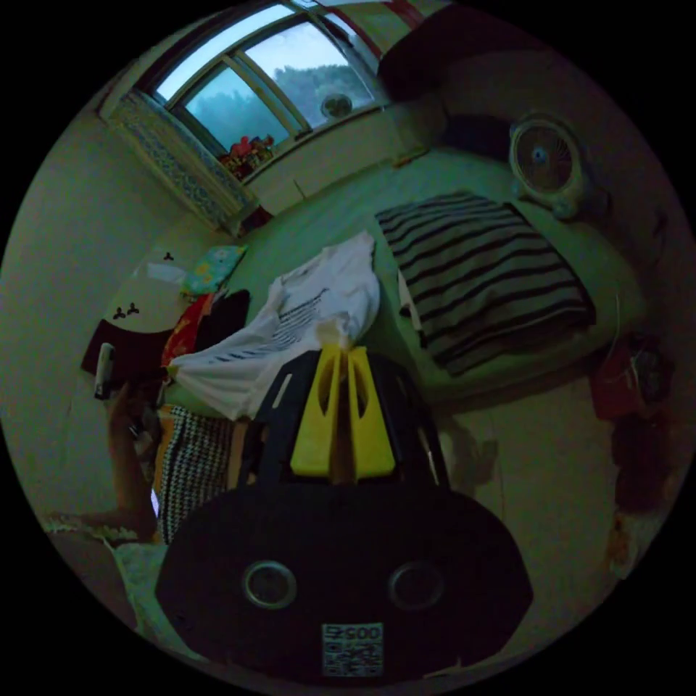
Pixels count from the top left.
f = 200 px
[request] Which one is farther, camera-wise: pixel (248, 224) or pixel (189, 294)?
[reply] Pixel (248, 224) is deeper.
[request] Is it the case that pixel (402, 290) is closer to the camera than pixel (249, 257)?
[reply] Yep.
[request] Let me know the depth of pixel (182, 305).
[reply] The depth is 1.33 meters.
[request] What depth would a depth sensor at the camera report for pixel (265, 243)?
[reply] I'd estimate 1.36 meters.
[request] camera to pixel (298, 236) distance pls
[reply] 1.07 meters or so.
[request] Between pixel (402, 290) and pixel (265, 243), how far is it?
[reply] Looks like 1.40 meters.
